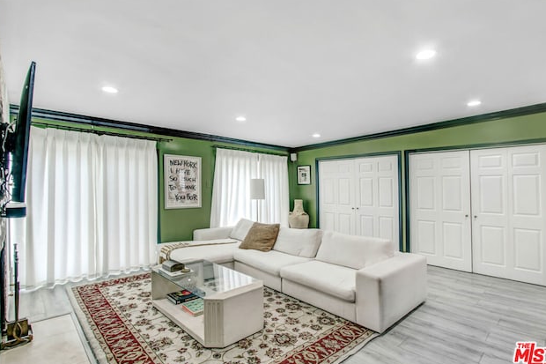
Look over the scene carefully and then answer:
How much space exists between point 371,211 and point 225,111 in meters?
3.38

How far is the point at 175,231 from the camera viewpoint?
482 cm

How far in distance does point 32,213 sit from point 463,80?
17.2 ft

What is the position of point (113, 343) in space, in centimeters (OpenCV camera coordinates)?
(-133, 135, 229)

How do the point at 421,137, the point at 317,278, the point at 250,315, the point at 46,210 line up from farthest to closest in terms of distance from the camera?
the point at 421,137, the point at 46,210, the point at 317,278, the point at 250,315

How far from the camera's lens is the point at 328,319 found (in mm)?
2684

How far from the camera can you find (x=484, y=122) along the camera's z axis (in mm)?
3987

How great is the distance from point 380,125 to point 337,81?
2183mm

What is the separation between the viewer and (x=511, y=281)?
375 cm

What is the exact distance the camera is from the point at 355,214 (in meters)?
5.62

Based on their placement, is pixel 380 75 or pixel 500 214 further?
pixel 500 214

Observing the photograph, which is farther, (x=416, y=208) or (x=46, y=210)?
(x=416, y=208)

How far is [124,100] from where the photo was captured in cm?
326

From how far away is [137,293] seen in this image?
3.35 metres

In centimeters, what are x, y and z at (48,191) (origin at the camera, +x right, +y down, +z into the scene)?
(-297, 13, 366)

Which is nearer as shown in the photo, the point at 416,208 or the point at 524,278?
the point at 524,278

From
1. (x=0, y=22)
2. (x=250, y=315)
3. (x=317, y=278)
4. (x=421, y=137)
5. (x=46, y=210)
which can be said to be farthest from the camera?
(x=421, y=137)

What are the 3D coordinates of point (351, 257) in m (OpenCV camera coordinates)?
(0.92, 0.89, 3.21)

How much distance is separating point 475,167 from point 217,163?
431cm

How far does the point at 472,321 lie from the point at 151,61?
3.77 metres

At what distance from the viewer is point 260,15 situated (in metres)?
1.72

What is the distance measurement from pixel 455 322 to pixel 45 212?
16.2ft

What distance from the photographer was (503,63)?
2.38 m
